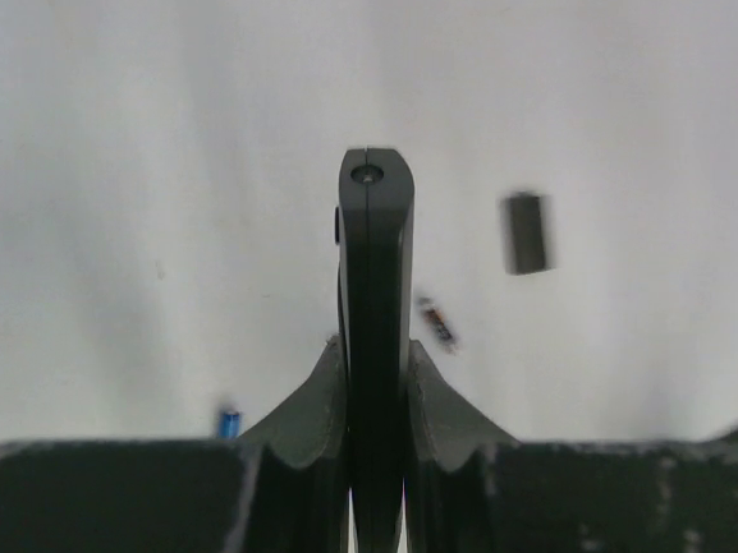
[request] Depth to the spot at (565, 365), please. Report lengths in m.
[reply] 0.391 m.
[request] How far is the spot at (23, 263) from where the picture was taken? Report lengths in m.
[reply] 0.229 m.
[request] How far is the spot at (248, 332) from where the picture was taken? Report lengths in m.
[reply] 0.277 m.
[request] Need depth of the spot at (292, 371) from the camera. Report lengths in m.
[reply] 0.288 m.
[request] depth of the spot at (403, 400)
Report lengths in m.
[reply] 0.098 m.
[request] Work out whether the spot at (407, 156) or the spot at (128, 227) is the more distant one.
[reply] The spot at (407, 156).
[request] What distance is there between the spot at (128, 227) and the spot at (407, 156)? Report lengths in m.
[reply] 0.171 m.
